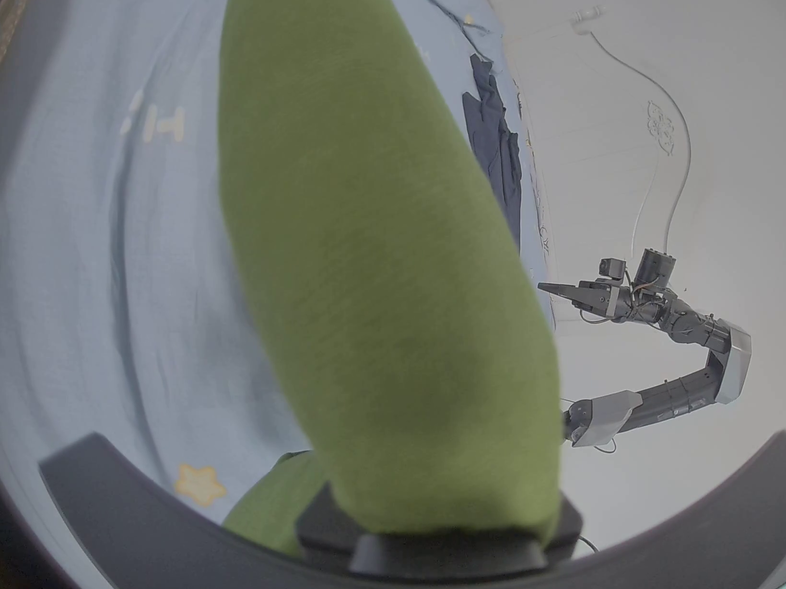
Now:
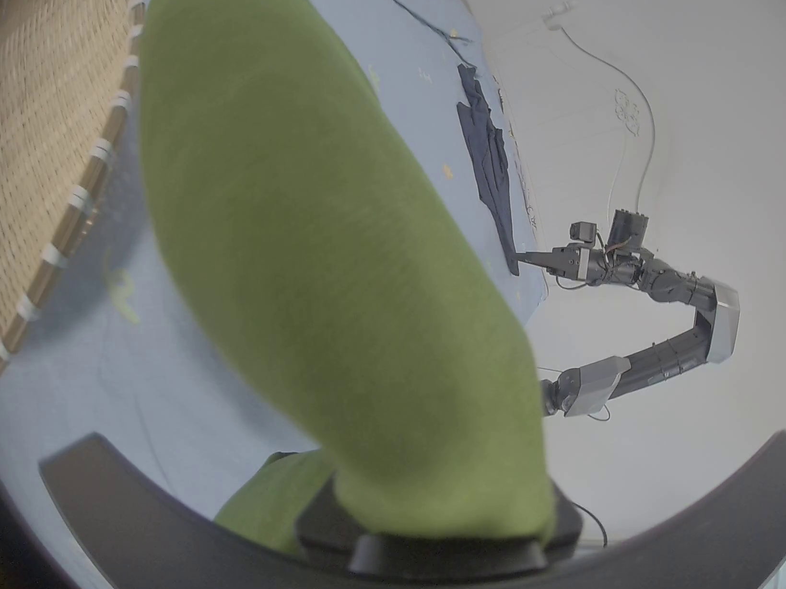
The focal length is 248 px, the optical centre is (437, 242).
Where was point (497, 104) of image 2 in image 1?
[514, 107]
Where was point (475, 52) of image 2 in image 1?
[493, 45]
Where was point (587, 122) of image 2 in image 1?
[615, 135]
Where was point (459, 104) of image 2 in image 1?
[466, 95]
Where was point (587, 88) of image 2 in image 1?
[616, 98]
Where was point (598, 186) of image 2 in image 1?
[624, 209]
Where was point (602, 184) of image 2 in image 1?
[628, 207]
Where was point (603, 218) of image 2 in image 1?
[627, 246]
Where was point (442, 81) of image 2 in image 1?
[449, 68]
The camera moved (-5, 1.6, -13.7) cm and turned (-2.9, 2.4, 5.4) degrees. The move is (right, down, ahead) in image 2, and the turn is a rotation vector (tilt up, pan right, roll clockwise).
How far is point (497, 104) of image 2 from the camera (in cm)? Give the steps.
Match in image 1: (514, 107)
Lens distortion: too large to triangulate
Depth by eye ≈ 102.9 cm
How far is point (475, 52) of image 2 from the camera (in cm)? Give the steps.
Match in image 1: (493, 45)
Lens distortion: too large to triangulate
Depth by eye ≈ 78.6 cm
